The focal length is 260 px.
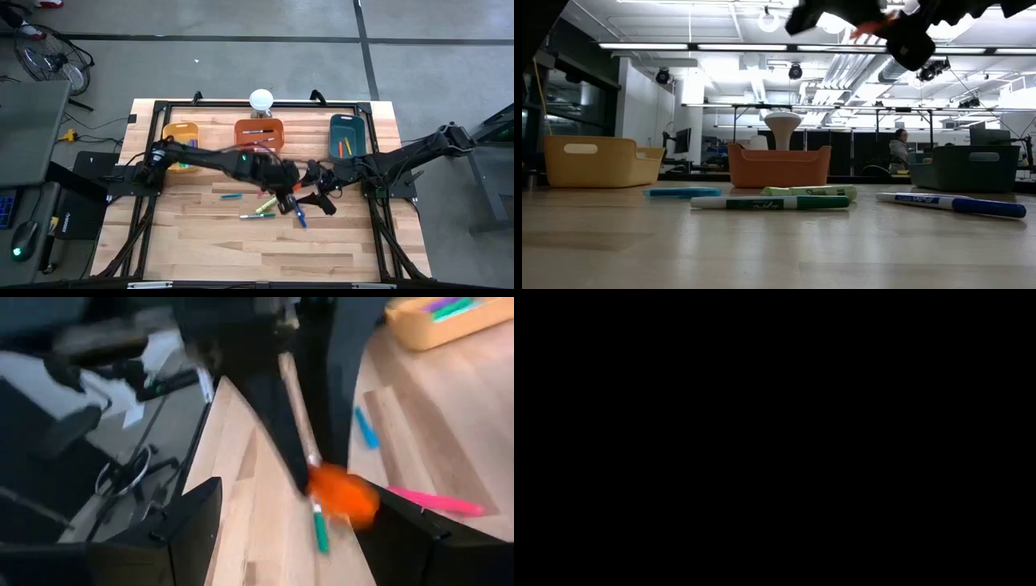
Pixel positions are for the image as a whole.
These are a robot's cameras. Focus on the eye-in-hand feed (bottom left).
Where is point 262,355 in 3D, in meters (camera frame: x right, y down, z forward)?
(0.000, -0.029, 0.089)

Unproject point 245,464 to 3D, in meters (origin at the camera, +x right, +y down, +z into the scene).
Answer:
(-0.027, 0.037, 0.428)

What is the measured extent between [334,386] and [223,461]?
1.223 ft

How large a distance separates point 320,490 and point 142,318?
0.09 meters

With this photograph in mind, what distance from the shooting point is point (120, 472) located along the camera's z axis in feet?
6.86

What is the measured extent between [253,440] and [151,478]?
1.71 m

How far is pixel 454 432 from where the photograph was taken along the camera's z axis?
1.043 ft

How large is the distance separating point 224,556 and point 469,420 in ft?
1.15

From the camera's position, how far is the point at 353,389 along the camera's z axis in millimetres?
99

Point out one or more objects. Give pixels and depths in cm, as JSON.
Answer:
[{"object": "pink marker", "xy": [434, 502], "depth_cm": 26.9}]

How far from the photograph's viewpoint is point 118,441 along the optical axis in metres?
2.64

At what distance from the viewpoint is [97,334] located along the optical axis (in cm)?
8.8

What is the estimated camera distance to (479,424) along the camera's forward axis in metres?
0.31

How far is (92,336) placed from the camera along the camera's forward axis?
0.290ft

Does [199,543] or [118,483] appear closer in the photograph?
[199,543]

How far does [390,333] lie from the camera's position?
1.665 feet

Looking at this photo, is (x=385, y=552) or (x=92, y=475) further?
(x=92, y=475)

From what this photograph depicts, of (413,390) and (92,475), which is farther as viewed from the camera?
(92,475)
